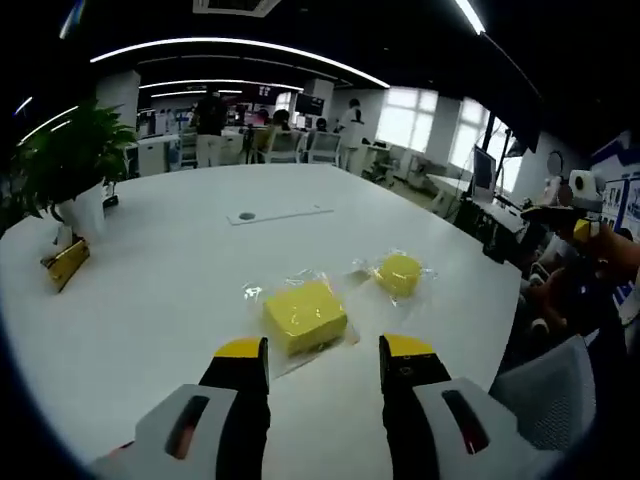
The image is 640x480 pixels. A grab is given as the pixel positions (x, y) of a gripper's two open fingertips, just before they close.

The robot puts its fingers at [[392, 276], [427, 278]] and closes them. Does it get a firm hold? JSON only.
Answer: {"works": false, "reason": "finger_hits_object"}

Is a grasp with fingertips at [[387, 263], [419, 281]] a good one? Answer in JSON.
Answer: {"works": true}

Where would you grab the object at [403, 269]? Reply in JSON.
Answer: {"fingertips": [[376, 268], [418, 288]]}

